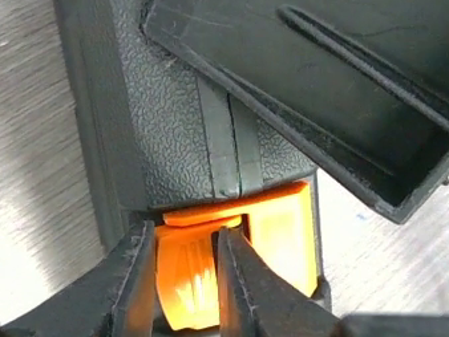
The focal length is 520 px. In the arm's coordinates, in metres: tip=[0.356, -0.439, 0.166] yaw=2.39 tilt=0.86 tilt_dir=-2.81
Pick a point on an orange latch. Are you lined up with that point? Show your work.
Orange latch: at (275, 218)
Spot straight below the gripper: (181, 232)
Gap right in the picture ≈ 0.028 m
Gap up in the picture ≈ 0.004 m
Picture right, in the arm's axes = (cos(yaw), sin(yaw)) = (cos(2.39), sin(2.39)) = (-0.731, 0.683)
Picture up, in the arm's axes = (-sin(yaw), cos(yaw)) = (-0.683, -0.731)
Move = gap right × picture right + gap up × picture up = 0.028 × (-0.731, 0.683) + 0.004 × (-0.683, -0.731) = (-0.023, 0.016) m
New position = tip + move = (0.356, -0.439) + (-0.023, 0.016) = (0.333, -0.423) m
Distance to move = √((-0.023)² + 0.016²) = 0.028 m
Lined up (within 0.02 m)? 0.028 ≥ 0.02, so no
